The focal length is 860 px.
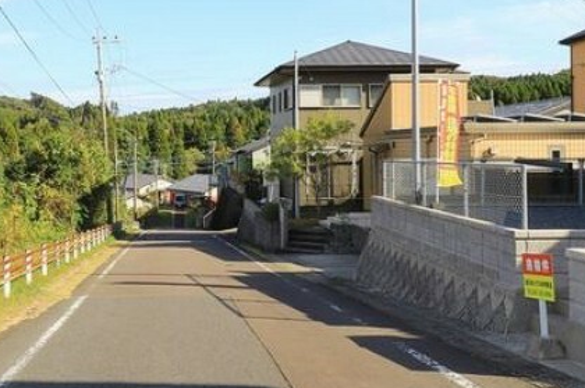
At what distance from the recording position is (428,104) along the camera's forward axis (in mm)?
33462

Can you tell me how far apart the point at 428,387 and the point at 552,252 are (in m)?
4.44

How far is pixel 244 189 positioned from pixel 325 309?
152 feet

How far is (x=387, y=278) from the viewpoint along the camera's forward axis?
2032 cm

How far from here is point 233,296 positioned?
57.7ft

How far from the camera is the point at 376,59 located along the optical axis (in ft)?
159

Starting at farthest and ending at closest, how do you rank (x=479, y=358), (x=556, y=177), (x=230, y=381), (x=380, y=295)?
1. (x=556, y=177)
2. (x=380, y=295)
3. (x=479, y=358)
4. (x=230, y=381)

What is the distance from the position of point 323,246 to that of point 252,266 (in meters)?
7.24

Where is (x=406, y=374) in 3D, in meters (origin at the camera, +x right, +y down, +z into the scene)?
(1.15, 1.86, 9.20)

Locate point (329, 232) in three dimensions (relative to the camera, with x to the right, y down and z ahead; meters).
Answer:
(1.48, 1.61, 36.44)

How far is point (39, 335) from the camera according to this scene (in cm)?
1214

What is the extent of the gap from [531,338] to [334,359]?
2.42 meters

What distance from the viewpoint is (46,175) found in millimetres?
43339

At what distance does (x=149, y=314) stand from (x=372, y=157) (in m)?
23.5

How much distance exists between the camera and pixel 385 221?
21923mm

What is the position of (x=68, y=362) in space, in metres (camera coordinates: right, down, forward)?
(-2.58, 1.95, 9.79)

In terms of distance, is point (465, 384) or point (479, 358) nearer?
point (465, 384)

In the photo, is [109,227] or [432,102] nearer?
[432,102]

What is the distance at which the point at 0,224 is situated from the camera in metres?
29.3

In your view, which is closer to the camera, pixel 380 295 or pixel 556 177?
pixel 380 295

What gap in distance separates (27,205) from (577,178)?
2379 cm

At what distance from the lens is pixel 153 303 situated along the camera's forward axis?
641 inches

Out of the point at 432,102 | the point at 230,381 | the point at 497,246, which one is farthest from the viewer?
the point at 432,102
